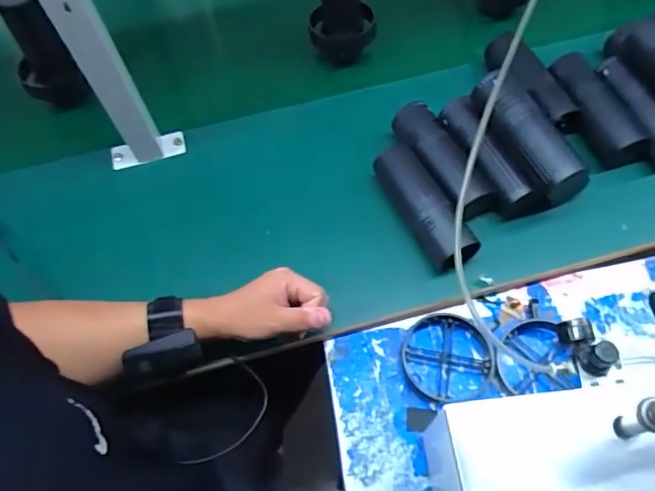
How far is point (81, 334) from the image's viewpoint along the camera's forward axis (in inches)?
19.20

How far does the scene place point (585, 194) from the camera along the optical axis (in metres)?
0.655

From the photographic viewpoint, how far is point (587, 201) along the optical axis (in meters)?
0.651

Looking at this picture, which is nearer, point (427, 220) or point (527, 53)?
point (427, 220)

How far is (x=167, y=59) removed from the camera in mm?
1039

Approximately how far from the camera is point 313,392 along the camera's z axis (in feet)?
3.976

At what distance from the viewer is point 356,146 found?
2.376ft

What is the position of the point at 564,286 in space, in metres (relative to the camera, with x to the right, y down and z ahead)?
(0.287, 0.049, 0.623)

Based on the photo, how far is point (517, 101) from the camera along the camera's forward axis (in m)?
0.595

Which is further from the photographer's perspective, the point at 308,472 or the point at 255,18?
the point at 308,472

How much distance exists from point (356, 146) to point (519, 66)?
0.238 meters

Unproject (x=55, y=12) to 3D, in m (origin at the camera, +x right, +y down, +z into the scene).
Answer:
(-0.265, -0.226, 0.500)

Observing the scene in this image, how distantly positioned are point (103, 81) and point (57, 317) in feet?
0.879

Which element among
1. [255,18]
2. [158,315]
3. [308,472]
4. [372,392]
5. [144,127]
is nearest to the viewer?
[158,315]

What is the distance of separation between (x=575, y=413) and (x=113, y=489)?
34.2 centimetres

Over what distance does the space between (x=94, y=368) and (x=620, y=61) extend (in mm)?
740

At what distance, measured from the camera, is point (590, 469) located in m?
0.386

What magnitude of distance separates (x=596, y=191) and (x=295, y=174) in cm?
40.0

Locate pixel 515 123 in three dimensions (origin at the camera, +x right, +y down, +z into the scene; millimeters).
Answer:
(220, -143, 604)

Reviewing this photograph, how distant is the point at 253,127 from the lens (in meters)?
0.728

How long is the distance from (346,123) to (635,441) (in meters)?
0.510

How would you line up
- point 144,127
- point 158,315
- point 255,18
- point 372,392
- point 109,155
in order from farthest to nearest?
point 255,18 > point 109,155 > point 144,127 > point 372,392 > point 158,315

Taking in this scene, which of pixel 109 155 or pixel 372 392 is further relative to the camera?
pixel 109 155
